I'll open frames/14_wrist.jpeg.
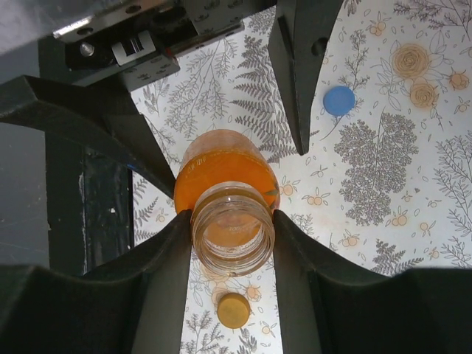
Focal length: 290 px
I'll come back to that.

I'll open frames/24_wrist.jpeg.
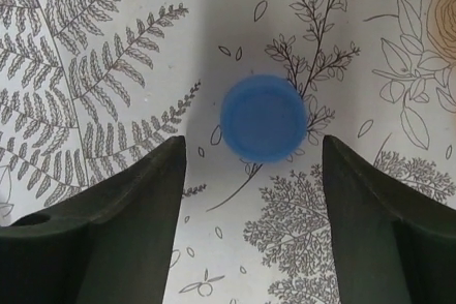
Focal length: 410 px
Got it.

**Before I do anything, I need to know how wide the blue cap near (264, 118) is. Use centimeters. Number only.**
3.2

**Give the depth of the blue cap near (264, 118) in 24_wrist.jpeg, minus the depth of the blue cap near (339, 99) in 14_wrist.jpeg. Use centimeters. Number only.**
-18.1

